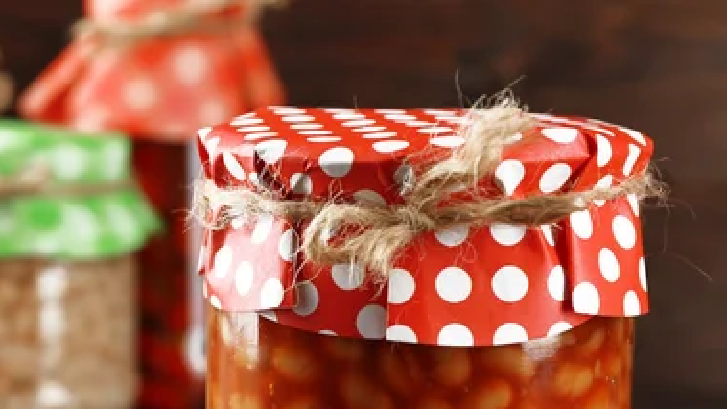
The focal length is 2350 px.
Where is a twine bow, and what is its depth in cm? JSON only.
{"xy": [421, 198], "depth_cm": 43.4}
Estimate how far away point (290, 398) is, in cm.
45.9
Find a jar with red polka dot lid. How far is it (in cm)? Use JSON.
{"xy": [419, 400], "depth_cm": 44.6}
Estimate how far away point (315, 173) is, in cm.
43.9
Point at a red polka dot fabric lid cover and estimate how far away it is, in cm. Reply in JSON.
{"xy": [438, 262], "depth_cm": 43.7}
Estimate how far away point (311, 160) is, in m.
0.438
